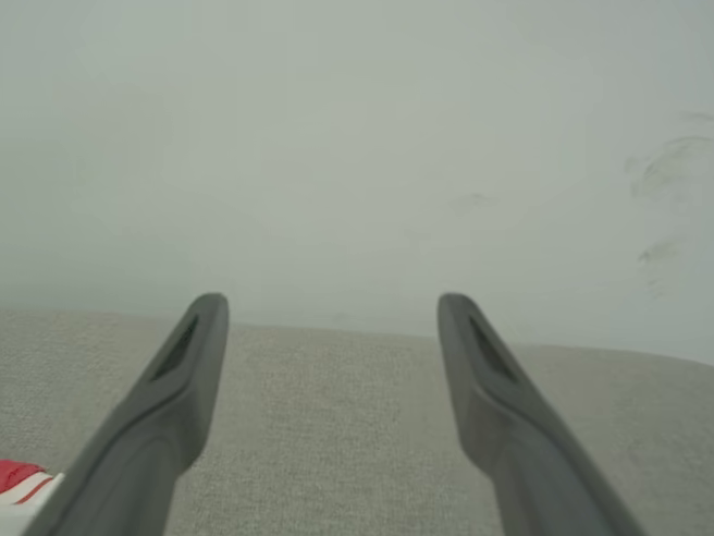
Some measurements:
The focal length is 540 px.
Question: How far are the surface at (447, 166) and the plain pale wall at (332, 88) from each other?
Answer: 14.1 cm

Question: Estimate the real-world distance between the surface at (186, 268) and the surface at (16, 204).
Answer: 20.5 cm

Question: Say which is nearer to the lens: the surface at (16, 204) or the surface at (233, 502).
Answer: The surface at (233, 502)

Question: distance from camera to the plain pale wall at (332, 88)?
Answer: 53.1 cm

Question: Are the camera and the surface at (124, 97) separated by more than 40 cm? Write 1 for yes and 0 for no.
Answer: 1

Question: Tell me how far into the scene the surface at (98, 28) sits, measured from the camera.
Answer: 51.3 cm

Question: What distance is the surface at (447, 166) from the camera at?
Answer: 55.7 cm

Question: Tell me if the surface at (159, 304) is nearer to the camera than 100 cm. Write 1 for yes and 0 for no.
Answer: 1

